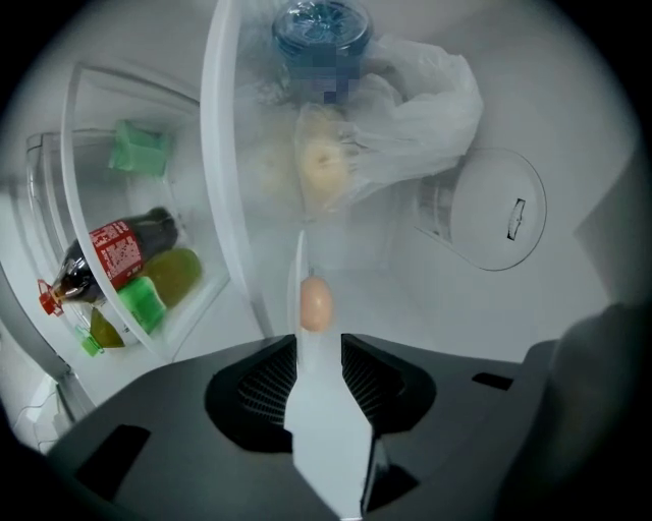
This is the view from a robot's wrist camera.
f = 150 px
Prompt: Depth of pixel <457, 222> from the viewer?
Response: Approximately 14.5 cm

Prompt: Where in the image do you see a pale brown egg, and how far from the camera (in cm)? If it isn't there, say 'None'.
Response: <316, 304>, 13.2 cm

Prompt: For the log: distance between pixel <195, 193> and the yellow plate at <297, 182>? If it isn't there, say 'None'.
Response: None

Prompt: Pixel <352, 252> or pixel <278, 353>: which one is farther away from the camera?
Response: Pixel <352, 252>

